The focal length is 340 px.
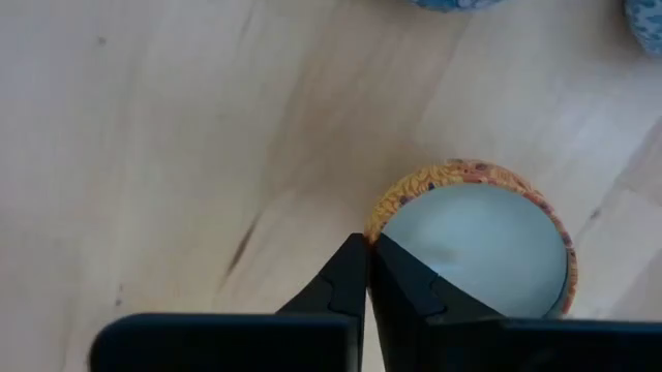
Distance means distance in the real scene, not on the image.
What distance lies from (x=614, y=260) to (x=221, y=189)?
182 mm

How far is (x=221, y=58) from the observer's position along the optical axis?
0.349 feet

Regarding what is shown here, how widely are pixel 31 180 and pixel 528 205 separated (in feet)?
0.525

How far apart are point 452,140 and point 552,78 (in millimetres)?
43

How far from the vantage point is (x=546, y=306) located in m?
0.096

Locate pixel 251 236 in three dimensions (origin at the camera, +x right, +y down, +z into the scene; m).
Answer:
(-0.031, 0.018, 0.128)

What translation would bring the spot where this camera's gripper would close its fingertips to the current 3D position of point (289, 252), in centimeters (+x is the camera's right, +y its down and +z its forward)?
(-2.8, 0.6, 2.3)

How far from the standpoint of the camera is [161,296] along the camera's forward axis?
0.131 m

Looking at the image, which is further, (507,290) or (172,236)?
(172,236)

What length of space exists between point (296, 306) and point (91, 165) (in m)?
0.095

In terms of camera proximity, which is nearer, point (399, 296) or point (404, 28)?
point (399, 296)

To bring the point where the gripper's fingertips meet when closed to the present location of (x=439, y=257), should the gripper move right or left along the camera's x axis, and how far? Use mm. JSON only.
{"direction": "right", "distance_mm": 23}

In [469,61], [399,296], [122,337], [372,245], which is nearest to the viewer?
[122,337]

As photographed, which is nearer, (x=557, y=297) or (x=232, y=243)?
(x=557, y=297)

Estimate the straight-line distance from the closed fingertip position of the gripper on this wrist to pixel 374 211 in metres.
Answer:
0.012

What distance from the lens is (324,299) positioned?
0.207 ft

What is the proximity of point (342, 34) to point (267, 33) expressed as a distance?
2.4 centimetres

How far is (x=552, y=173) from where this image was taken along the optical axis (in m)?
0.137

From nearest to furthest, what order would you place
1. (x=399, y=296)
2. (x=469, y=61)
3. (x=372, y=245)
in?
1. (x=399, y=296)
2. (x=372, y=245)
3. (x=469, y=61)

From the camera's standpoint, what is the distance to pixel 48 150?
0.356 feet

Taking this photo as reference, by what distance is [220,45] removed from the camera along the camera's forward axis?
10.5 centimetres

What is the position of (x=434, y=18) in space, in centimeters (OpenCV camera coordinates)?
(3.4, -5.7, 11.1)

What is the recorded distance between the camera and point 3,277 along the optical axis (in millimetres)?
120

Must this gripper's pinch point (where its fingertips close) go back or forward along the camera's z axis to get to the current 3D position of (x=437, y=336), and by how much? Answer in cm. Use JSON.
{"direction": "back", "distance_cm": 5.8}

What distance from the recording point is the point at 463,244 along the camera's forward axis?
102 millimetres

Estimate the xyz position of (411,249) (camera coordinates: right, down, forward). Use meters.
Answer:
(0.025, 0.019, 0.107)

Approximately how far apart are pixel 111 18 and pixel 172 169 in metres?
0.049
